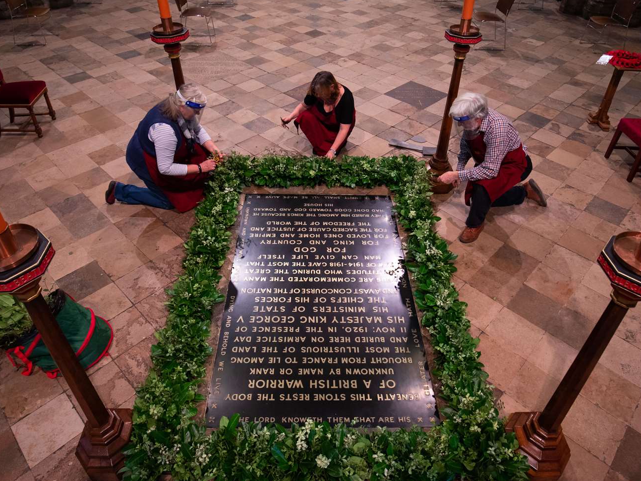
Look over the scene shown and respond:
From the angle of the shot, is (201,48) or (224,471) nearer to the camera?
(224,471)

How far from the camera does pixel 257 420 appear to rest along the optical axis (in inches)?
123

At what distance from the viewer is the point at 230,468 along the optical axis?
2.81m

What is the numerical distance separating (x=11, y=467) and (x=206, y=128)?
15.1 ft

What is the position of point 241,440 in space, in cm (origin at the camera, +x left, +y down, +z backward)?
(51, 127, -286)

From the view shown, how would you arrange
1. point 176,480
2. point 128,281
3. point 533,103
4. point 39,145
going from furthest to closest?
point 533,103
point 39,145
point 128,281
point 176,480

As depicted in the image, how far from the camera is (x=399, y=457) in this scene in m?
2.84

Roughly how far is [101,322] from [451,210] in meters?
3.77

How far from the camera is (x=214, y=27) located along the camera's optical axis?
9.83 meters

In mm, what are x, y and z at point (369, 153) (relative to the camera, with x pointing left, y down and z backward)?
(-648, -1164, -5917)

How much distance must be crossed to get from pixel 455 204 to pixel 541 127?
8.39ft

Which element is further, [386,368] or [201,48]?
[201,48]

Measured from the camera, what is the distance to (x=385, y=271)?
4161mm

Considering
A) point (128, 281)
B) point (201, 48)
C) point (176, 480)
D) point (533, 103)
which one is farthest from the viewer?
point (201, 48)

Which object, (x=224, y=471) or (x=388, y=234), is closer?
(x=224, y=471)

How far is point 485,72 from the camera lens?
814 cm

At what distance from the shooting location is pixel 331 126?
5.54 metres

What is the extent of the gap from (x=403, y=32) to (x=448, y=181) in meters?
6.71

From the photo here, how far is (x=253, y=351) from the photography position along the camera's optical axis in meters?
3.51

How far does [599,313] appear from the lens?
4061 millimetres

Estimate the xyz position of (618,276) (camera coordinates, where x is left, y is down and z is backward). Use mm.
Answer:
(-1357, 163, -2033)

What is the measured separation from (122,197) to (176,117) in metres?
1.25

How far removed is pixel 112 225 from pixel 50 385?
6.22 ft
